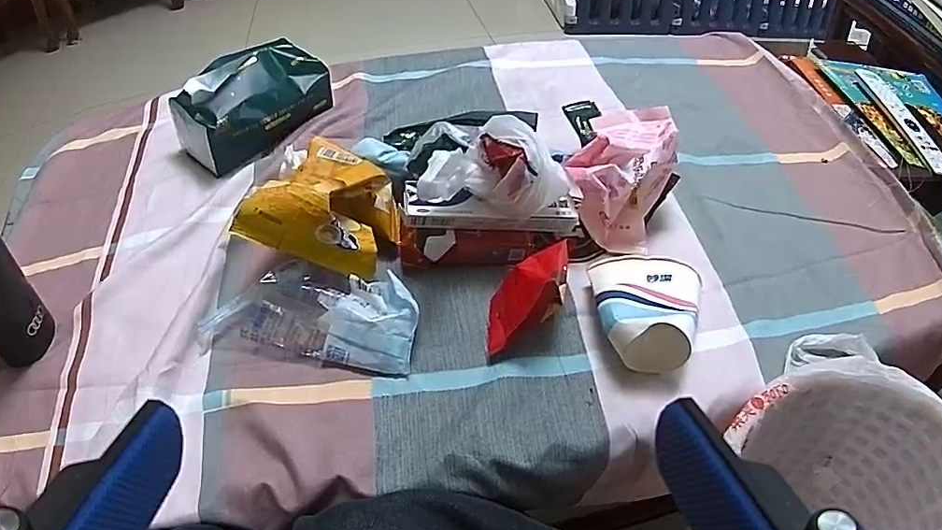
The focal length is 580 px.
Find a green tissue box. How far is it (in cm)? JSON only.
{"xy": [251, 106], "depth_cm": 55.4}
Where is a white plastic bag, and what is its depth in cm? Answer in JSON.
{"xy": [497, 171], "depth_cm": 41.0}
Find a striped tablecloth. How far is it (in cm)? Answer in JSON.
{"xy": [796, 204], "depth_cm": 48.4}
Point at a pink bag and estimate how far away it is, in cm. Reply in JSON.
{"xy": [628, 176], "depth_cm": 43.3}
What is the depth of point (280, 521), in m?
0.336
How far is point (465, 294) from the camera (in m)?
0.443
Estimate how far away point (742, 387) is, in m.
0.360
